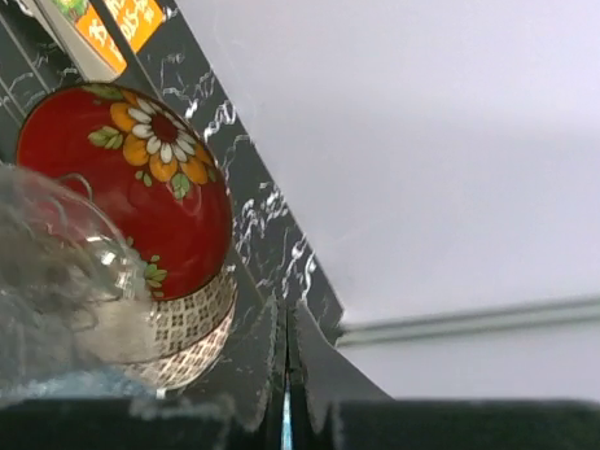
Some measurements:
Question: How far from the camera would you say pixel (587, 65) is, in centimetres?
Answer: about 52.0 centimetres

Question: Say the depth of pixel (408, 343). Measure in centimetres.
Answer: about 78.9 centimetres

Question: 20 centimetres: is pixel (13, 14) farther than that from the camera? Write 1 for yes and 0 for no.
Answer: 1

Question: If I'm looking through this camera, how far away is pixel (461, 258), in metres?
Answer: about 0.712 metres

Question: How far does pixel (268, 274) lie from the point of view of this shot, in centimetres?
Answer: about 65.3 centimetres

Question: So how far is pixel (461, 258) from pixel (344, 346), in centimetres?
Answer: about 24.9 centimetres

